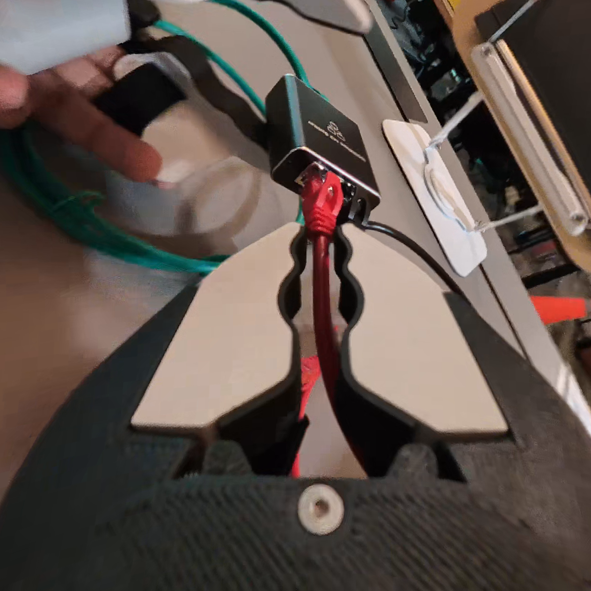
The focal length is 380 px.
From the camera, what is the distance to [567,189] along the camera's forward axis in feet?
1.089

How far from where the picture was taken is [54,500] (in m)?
0.061

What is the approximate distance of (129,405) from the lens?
0.073 meters

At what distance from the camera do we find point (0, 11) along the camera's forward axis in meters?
0.113

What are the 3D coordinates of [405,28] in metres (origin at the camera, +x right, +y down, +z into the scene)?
(1.159, -2.785, 3.501)

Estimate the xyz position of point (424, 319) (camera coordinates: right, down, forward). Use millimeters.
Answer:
(31, 5, 87)

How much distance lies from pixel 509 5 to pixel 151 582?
1.610 ft

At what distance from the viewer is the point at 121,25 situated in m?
0.136

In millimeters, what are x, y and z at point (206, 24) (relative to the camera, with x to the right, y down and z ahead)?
(-69, -218, 281)

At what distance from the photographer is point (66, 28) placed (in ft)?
0.408

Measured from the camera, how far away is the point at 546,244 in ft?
11.982

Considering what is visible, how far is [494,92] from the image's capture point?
1.134 ft

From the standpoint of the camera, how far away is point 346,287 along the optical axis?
0.101 meters
